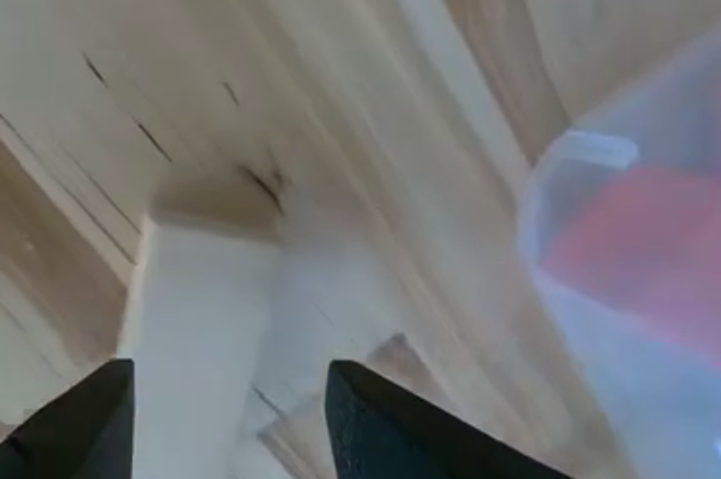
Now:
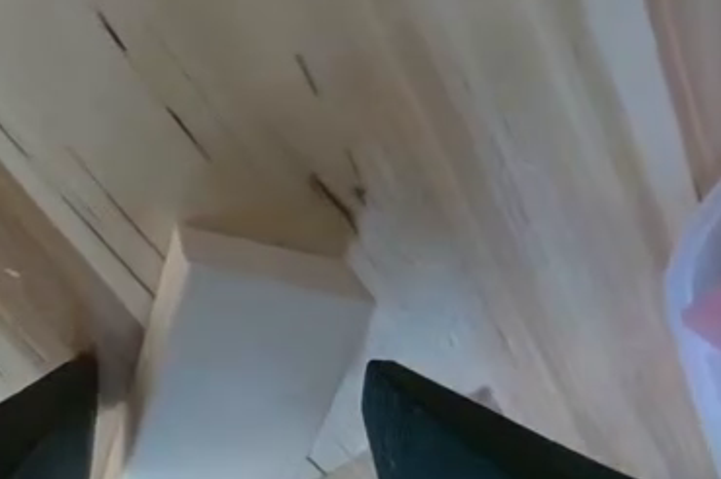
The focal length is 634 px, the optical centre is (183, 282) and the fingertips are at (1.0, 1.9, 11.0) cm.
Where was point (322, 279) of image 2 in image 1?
[257, 245]
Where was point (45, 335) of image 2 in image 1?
[55, 297]
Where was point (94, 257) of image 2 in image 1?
[89, 234]
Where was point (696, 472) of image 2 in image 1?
[583, 403]
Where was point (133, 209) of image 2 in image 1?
[115, 195]
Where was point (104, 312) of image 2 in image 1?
[97, 276]
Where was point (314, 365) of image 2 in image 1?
[256, 315]
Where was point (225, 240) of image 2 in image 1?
[183, 218]
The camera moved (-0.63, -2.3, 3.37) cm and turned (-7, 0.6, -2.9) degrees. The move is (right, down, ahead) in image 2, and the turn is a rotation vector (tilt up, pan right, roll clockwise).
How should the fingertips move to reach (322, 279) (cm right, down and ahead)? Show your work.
Same point in image 1: (257, 245)
Lens distortion: small
Without the rotation = (257, 245) rotated by (7, -0.6, 2.9) degrees = (255, 170)
Disparity in y = 170 - 279 = -109 px
Pixels from centre = 170 - 282 = -112 px
Depth = (focal length * move down - pixels from centre * move ahead) / disparity = (634 * (-2.3) - (-112) * 3.37) / (-109) = (-1458.2 - (-377.44)) / (-109) = -1080.76 / (-109) = 9.9 cm
Right of the camera = (x - centre x) * depth / focal length = (322 - 183) * 9.9 / 634 = 2.2 cm
Down from the camera = (y - centre y) * depth / focal length = (279 - 282) * 9.9 / 634 = 0.0 cm
From the fingertips = (right, down, depth) - fingertips = (2.2, 0.0, 9.9) - (1.0, 1.9, 11.0) = (1.2, -1.9, -1.1) cm
Between the fingers? no
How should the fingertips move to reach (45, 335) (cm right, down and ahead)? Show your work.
Same point in image 1: (55, 297)
Lens distortion: small
Without the rotation = (55, 297) rotated by (7, -0.6, 2.9) degrees = (49, 213)
Disparity in y = 213 - 335 = -122 px
Pixels from centre = 213 - 282 = -69 px
Depth = (focal length * move down - pixels from centre * move ahead) / disparity = (634 * (-2.3) - (-69) * 3.37) / (-122) = (-1458.2 - (-232.53)) / (-122) = -1225.67 / (-122) = 10.0 cm
Right of the camera = (x - centre x) * depth / focal length = (45 - 183) * 10.0 / 634 = -2.2 cm
Down from the camera = (y - centre y) * depth / focal length = (335 - 282) * 10.0 / 634 = 0.8 cm
From the fingertips = (right, down, depth) - fingertips = (-2.2, 0.8, 10.0) - (1.0, 1.9, 11.0) = (-3.2, -1.1, -1.0) cm
Between the fingers? maybe
